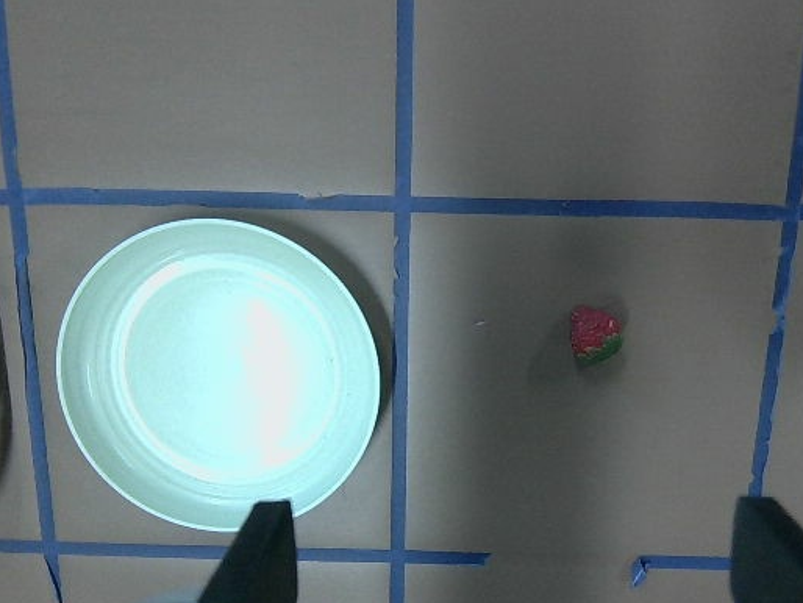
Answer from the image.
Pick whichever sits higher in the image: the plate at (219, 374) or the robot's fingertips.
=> The plate at (219, 374).
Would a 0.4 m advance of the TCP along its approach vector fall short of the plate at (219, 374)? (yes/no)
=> No.
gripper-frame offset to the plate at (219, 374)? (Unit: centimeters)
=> Left: 17.2 cm, down: 4.4 cm, forward: 30.1 cm.
